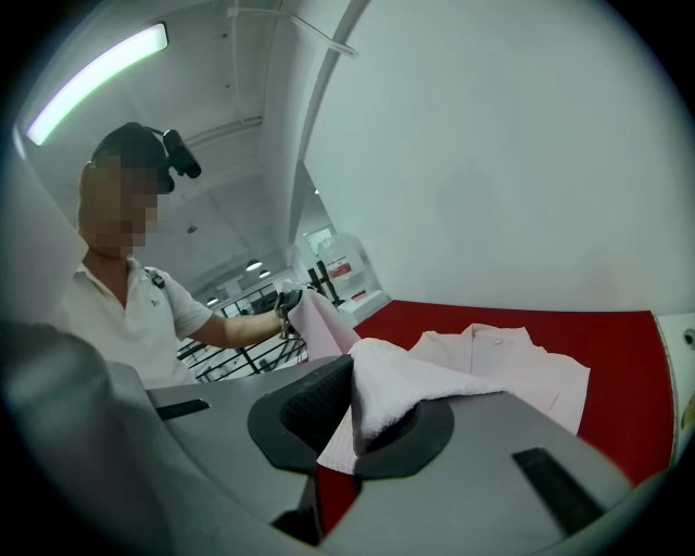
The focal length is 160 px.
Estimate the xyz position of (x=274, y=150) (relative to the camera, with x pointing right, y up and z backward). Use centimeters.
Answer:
(-100.4, 159.4, -164.2)

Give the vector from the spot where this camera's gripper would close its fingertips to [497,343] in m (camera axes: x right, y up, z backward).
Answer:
(0.409, -0.134, -0.246)

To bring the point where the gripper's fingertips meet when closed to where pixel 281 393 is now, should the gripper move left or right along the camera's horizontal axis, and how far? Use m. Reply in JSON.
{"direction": "left", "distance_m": 0.025}

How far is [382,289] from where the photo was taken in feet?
3.67

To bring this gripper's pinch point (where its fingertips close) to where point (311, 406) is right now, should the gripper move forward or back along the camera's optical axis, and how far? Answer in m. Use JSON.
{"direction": "back", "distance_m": 0.041}

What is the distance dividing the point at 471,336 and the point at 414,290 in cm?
44.6

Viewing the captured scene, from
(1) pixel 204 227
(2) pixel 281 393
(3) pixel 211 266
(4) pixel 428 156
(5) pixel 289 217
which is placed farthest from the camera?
(3) pixel 211 266

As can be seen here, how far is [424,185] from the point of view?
53.9cm

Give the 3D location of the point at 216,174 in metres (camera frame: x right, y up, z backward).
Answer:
(-2.525, 1.890, -2.194)

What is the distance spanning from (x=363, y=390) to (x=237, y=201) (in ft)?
14.81

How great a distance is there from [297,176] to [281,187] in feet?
2.48

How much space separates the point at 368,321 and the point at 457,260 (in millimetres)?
570

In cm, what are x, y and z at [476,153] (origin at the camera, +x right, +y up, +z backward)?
(35.0, 35.4, -33.8)

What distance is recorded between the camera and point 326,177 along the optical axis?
109.1 cm

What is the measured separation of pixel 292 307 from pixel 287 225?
9.884 feet

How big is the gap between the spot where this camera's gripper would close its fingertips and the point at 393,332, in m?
0.65

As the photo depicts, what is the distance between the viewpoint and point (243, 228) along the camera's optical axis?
12.936ft

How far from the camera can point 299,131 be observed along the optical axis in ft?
3.19

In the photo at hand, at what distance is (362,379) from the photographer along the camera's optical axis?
9.5 cm

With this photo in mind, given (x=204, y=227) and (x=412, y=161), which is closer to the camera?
(x=412, y=161)

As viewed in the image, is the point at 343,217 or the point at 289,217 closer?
the point at 343,217

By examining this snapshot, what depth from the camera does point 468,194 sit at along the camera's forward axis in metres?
0.42

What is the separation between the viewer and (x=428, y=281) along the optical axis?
2.428 feet

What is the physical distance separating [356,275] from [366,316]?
266mm

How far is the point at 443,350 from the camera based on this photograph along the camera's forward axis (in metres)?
0.44

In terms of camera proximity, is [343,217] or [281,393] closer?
[281,393]

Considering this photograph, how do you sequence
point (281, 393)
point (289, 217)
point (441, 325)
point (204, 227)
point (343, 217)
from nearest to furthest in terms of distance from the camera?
1. point (281, 393)
2. point (441, 325)
3. point (343, 217)
4. point (289, 217)
5. point (204, 227)
